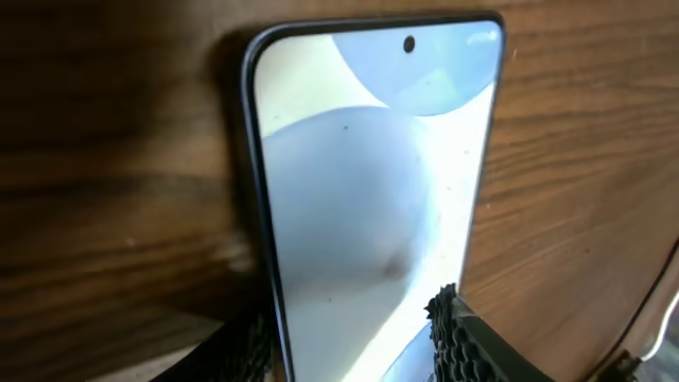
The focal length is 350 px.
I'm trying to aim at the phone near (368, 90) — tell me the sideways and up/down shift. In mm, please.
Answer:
7 mm right, 59 mm up
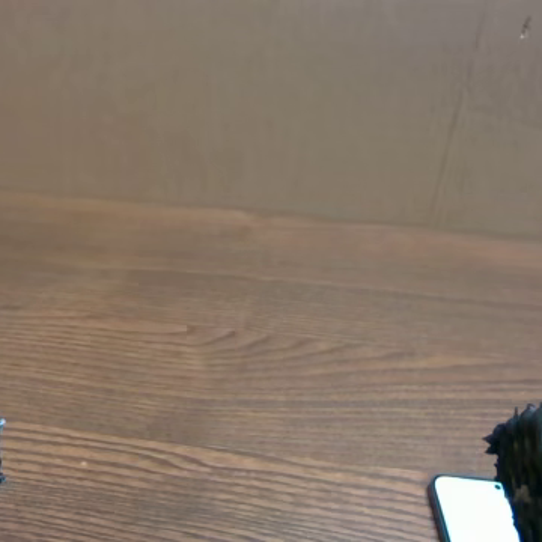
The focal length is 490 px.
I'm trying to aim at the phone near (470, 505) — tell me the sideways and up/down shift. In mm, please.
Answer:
134 mm right, 168 mm down
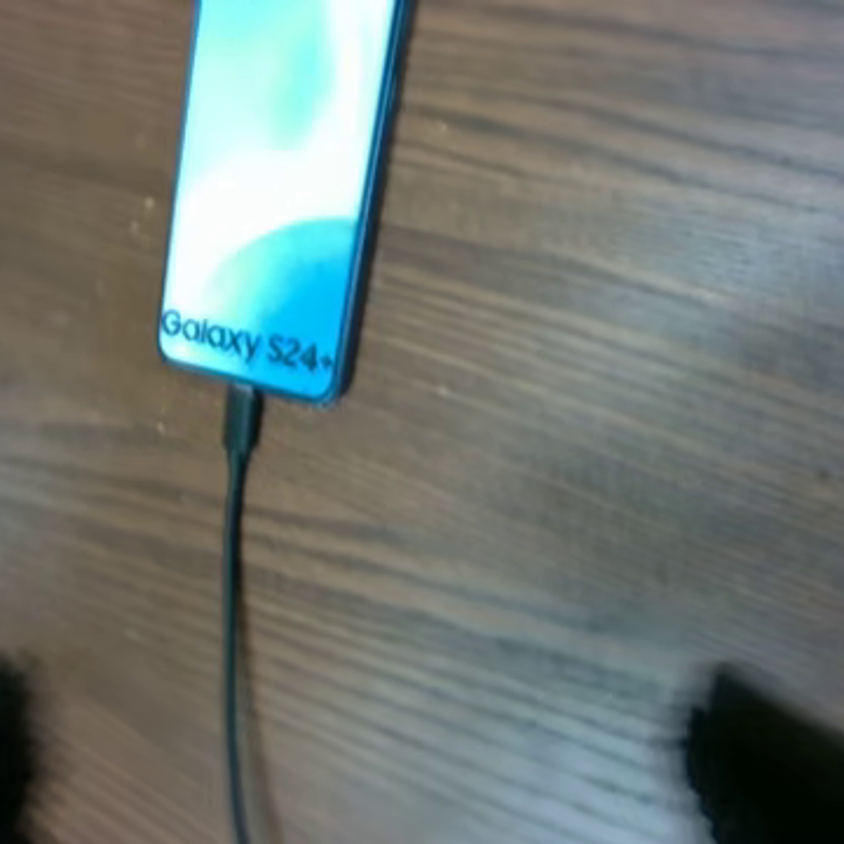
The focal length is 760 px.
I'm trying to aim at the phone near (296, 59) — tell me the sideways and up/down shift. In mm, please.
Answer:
27 mm left, 75 mm up
